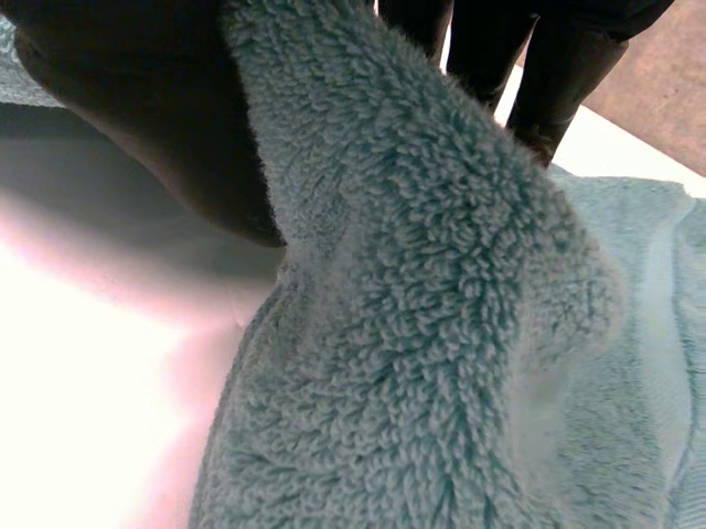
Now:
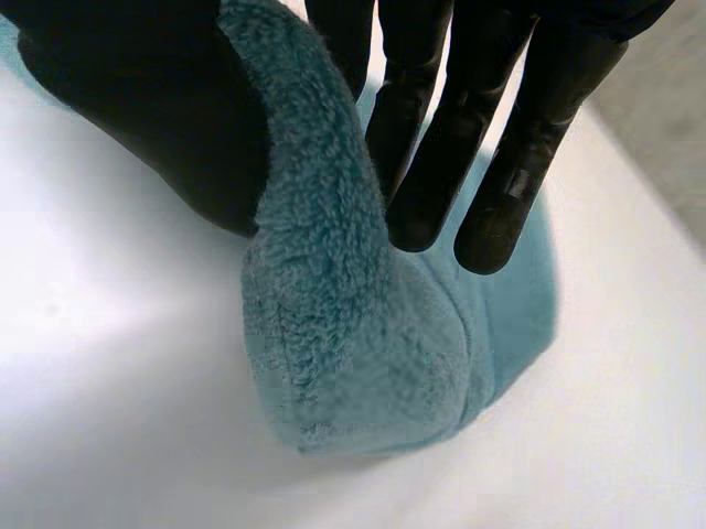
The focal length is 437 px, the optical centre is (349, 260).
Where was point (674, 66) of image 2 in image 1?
out of view
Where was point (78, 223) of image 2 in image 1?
[18, 365]
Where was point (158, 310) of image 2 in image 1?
[163, 496]
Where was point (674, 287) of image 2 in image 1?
out of view
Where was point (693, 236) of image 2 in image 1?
out of view
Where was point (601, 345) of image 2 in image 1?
out of view
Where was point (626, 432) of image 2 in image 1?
out of view
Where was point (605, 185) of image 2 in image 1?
[705, 191]
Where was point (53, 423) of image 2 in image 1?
out of view
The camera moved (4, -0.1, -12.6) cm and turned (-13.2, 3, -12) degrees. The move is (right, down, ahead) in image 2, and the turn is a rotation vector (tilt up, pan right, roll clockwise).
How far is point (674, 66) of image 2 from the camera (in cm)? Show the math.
Same point in image 1: out of view, so can't triangulate
Estimated depth ~ 57.0 cm
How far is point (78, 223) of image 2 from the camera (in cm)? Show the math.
Same point in image 1: (18, 365)
Lens distortion: small
With the camera's turn undone = (18, 365) rotated by (13.2, -3, 12) degrees = (-20, 190)
Parallax in x = -20 - 78 = -98 px
Pixels from centre = -20 - 349 = -369 px
Depth = (focal length * move right - pixels from centre * move ahead) / parallax = (437 * 4 - (-369) * (-12.6)) / (-98) = (1748 - 4649.4) / (-98) = -2901.4 / (-98) = 29.6 cm
